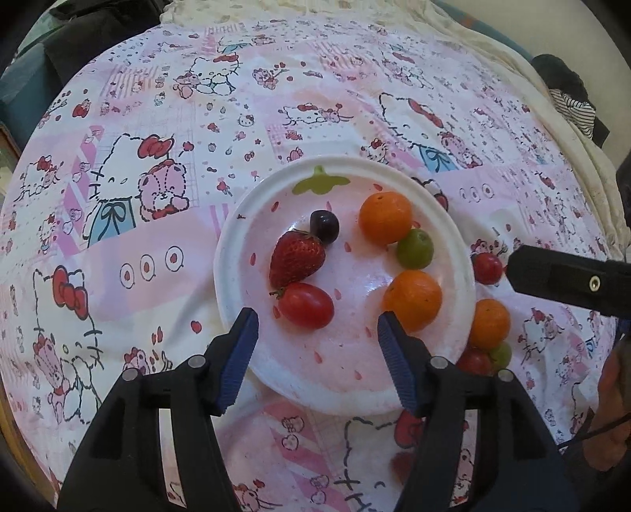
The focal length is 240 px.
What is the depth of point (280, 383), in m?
0.122
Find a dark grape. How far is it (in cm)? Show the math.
Pixel: (324, 225)
Endpoints: (311, 214), (337, 237)
Apparent size = sqrt((337 - 311)**2 + (237 - 214)**2) = 35 px
Physical size ~ 2.5 cm
Depth = focal length * physical size / apparent size = 240 * 2.5 / 35 = 17.1 cm
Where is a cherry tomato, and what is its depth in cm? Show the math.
Pixel: (307, 305)
Endpoints: (282, 294), (331, 319)
Apparent size = sqrt((331 - 282)**2 + (319 - 294)**2) = 55 px
Physical size ~ 3.5 cm
Depth = focal length * physical size / apparent size = 240 * 3.5 / 55 = 15.3 cm
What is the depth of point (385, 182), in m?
0.205
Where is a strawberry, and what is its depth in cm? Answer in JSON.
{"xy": [296, 258], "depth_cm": 15.5}
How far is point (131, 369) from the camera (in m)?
0.062
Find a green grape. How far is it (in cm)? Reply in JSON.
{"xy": [414, 249], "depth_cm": 17.8}
